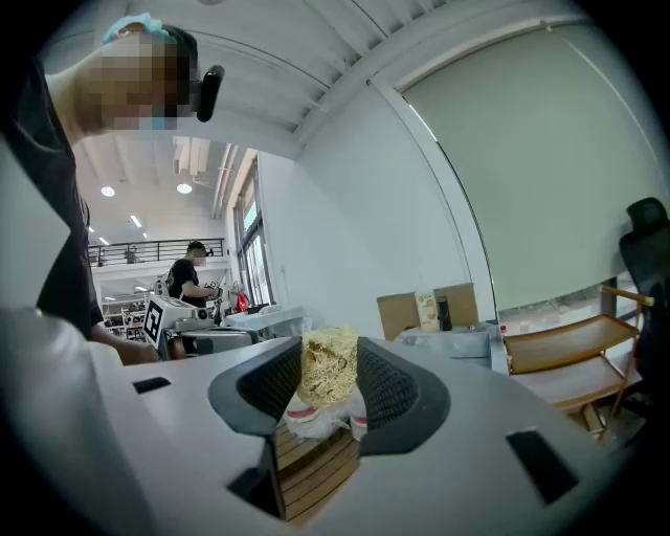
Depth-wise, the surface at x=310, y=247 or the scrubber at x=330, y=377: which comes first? scrubber at x=330, y=377
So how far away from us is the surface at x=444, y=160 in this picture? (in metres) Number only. 0.685
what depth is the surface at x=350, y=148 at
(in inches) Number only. 46.0
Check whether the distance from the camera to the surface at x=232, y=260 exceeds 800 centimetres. No.
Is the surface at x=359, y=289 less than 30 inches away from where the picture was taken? No.
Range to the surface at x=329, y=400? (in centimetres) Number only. 9.6
